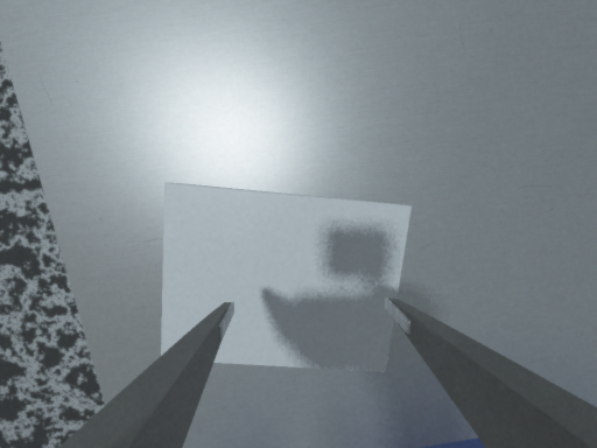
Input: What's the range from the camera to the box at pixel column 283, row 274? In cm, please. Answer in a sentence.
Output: From the lens, the box at pixel column 283, row 274 is about 20.8 cm away.
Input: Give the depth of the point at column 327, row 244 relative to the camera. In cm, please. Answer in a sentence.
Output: The point at column 327, row 244 is at a depth of 20.6 cm.
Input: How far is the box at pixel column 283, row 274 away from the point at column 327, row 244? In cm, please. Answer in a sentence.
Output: Between the box at pixel column 283, row 274 and the point at column 327, row 244, the distance is 4.5 cm.
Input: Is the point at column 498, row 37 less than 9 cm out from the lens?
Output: no
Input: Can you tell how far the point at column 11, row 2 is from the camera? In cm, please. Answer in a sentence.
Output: Measured from the camera, the point at column 11, row 2 is 20.4 cm away.
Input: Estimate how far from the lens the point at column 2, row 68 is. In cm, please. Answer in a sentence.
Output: Along the camera's viewing axis, the point at column 2, row 68 is 101.0 cm out.
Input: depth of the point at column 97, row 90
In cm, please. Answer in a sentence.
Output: The point at column 97, row 90 appears at a camera distance of 21.6 cm.
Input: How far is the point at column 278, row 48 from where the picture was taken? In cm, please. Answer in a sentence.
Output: The camera is separated from the point at column 278, row 48 by 21.8 cm.
